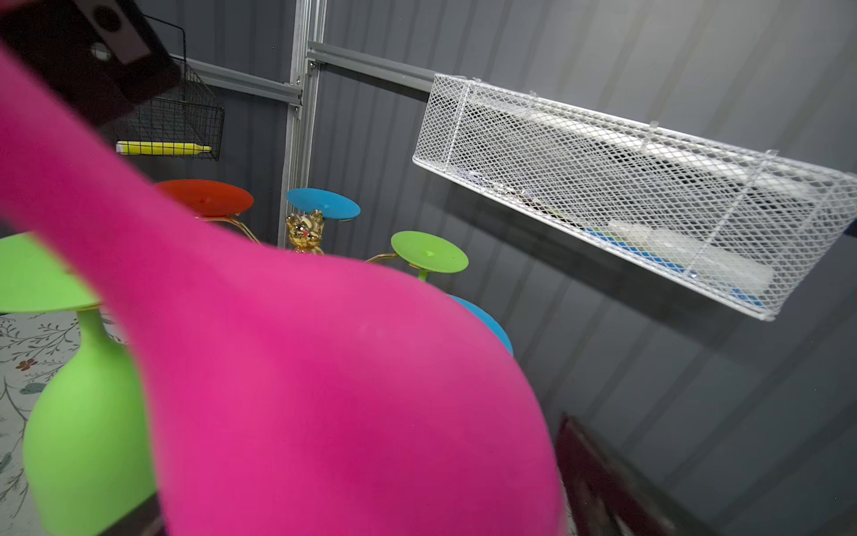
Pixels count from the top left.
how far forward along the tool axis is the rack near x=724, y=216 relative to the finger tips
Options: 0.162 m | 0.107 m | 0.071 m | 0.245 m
0.162 m
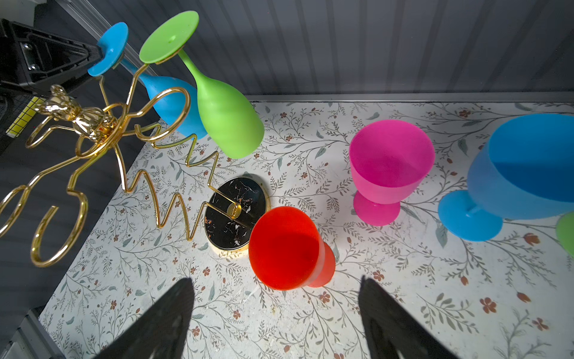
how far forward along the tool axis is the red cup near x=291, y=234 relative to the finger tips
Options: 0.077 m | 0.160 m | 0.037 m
0.160 m
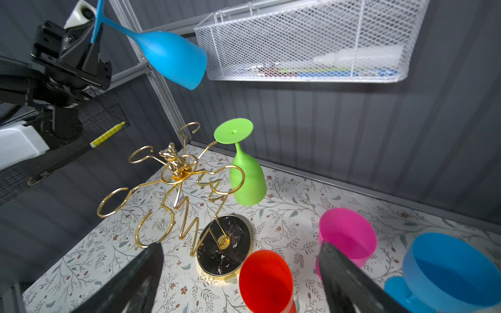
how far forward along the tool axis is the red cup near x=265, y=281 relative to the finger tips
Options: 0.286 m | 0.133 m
0.133 m
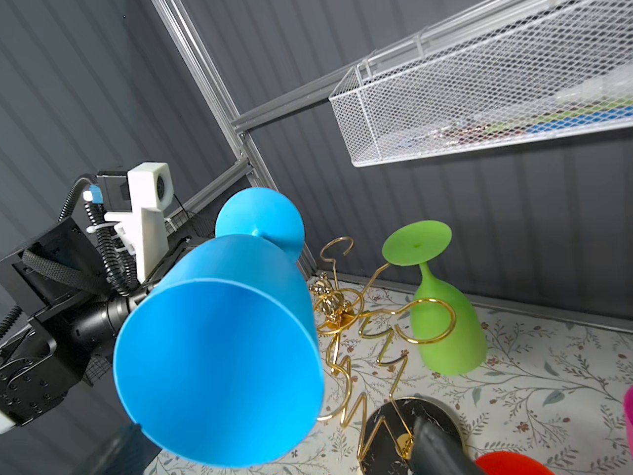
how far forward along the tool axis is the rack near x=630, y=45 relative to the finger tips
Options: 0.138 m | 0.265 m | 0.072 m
0.265 m
